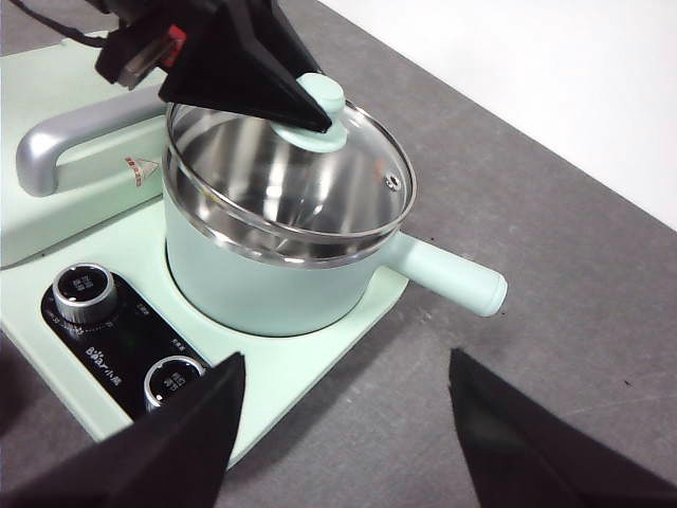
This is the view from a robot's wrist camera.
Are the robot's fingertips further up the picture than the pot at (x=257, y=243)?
no

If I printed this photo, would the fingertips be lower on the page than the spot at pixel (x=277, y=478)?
no

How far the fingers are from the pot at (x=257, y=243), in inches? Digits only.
5.6

